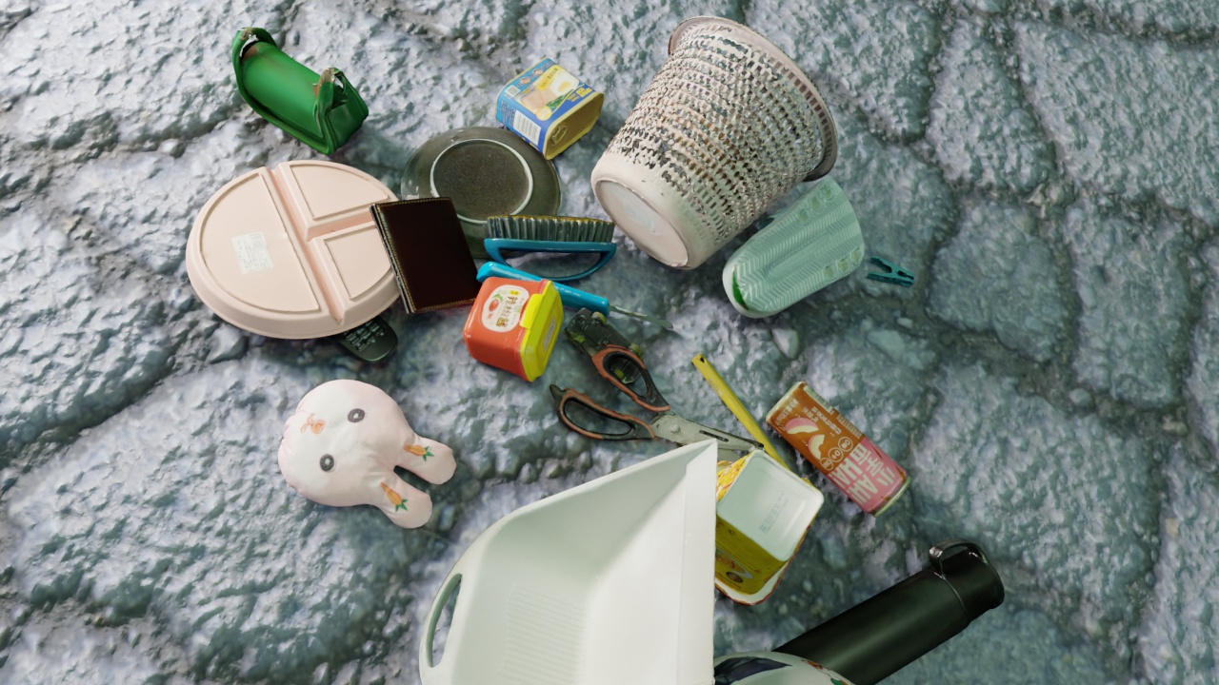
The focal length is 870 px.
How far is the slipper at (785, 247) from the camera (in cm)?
95.8
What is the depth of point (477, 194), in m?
0.962
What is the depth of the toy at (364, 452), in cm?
81.8
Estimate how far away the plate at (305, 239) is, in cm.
89.4
